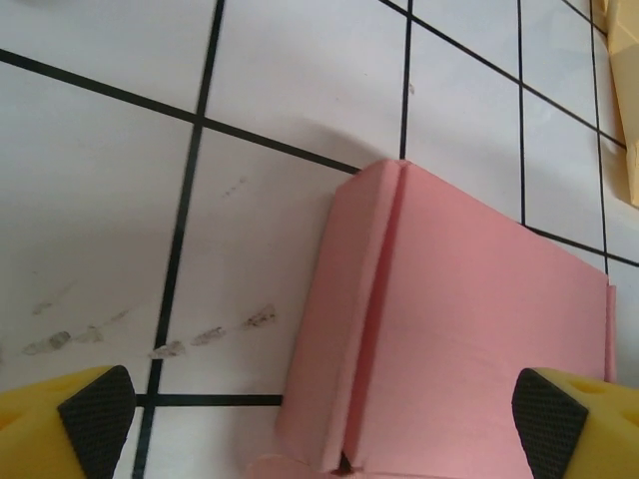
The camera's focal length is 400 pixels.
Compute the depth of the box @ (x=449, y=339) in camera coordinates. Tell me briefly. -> Close to 0.140 m.
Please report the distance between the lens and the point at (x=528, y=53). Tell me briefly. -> 0.274 m or so.
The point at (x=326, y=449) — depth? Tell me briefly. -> That's 0.116 m.
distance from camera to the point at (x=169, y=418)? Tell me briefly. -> Roughly 0.129 m.
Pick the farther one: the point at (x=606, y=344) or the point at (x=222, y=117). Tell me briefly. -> The point at (x=606, y=344) is farther.
